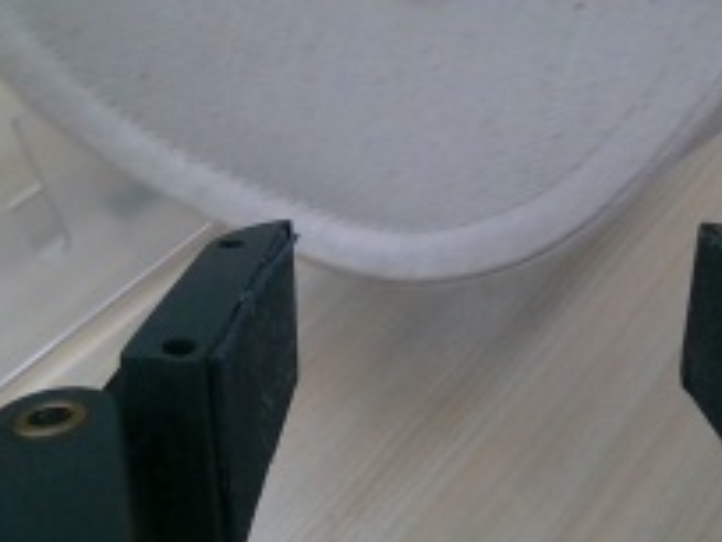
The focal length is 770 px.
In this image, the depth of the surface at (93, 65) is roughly 0.181 metres.
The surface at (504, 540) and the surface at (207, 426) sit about 0.119 metres from each other.
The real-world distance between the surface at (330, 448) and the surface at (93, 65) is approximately 0.107 metres.
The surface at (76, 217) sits 0.213 metres from the camera.
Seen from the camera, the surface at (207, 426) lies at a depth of 0.078 metres.
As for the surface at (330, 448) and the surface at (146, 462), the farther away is the surface at (330, 448).
